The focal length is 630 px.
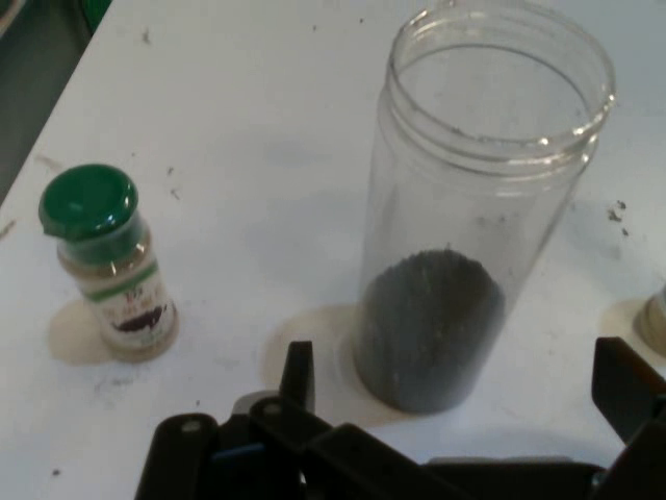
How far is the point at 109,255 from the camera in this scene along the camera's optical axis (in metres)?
0.252

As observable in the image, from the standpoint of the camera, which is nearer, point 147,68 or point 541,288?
point 541,288

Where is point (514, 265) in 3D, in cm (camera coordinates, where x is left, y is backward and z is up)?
(-6.0, -20.8, -0.5)

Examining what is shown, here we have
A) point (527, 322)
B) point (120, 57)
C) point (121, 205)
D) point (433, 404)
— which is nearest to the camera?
point (121, 205)

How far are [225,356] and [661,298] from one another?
0.716 ft

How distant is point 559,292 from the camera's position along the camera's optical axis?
34.1cm

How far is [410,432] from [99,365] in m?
0.156

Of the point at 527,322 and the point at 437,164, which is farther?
the point at 527,322

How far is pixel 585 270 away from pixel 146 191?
0.258 metres

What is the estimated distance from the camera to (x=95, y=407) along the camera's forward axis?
0.303 m

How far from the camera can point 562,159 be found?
169mm

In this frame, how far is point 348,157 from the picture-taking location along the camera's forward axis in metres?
0.399

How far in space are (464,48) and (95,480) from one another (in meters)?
0.237

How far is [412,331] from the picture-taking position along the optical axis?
244 millimetres

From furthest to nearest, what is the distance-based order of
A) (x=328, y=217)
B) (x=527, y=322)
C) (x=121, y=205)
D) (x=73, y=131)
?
(x=73, y=131) > (x=328, y=217) > (x=527, y=322) > (x=121, y=205)

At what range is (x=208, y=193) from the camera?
0.382 meters

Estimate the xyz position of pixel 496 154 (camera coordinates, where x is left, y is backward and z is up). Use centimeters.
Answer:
(-4.3, -16.6, 2.5)

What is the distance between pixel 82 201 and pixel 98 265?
1.06 inches

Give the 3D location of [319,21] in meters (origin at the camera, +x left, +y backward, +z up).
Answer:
(0.009, -0.480, 0.174)

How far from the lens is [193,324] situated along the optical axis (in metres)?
0.329

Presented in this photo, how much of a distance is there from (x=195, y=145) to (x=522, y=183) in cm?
27.5

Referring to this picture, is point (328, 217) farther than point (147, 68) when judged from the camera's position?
No

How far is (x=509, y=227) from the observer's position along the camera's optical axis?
0.188 m
